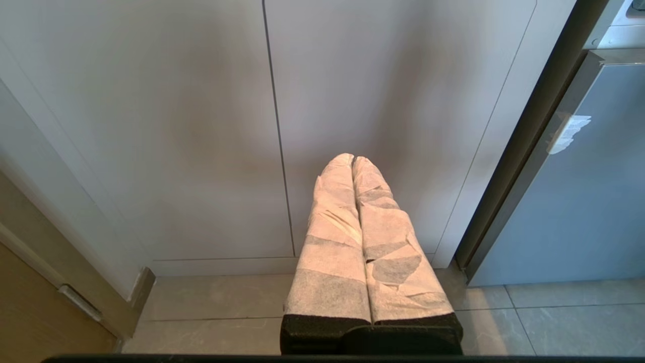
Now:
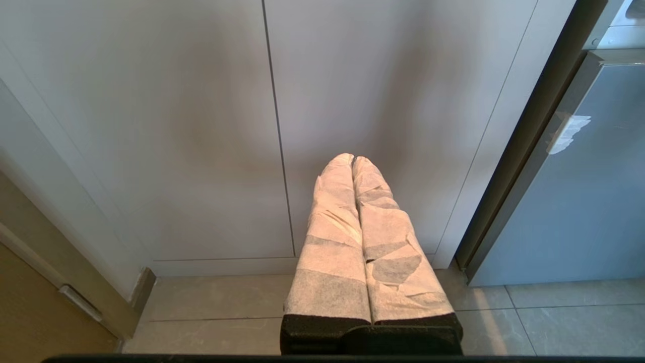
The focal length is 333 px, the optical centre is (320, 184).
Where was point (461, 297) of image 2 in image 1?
[461, 297]
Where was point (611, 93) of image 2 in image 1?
[611, 93]
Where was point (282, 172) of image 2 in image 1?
[282, 172]
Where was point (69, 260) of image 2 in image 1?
[68, 260]
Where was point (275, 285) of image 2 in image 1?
[275, 284]
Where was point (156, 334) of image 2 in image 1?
[156, 334]
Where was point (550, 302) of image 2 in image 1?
[549, 302]
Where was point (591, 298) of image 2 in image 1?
[591, 297]
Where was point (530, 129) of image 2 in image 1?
[530, 129]
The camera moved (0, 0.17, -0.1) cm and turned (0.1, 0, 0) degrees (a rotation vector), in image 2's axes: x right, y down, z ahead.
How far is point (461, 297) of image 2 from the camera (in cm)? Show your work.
Same point in image 1: (461, 297)
Lens distortion: small
Corrected for the turn = (461, 297) rotated by (-0.1, 0, 0) degrees = (461, 298)
Disparity in y = 298 - 297 = 1 px, too small to triangulate
Depth ~ 110.4 cm
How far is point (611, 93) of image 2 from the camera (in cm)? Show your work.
Same point in image 1: (611, 93)
Lens distortion: small
Corrected for the turn = (611, 93) rotated by (-0.1, 0, 0) degrees = (611, 94)
Disparity in y = 94 - 93 = 1 px, too small to triangulate
Depth ~ 59.5 cm
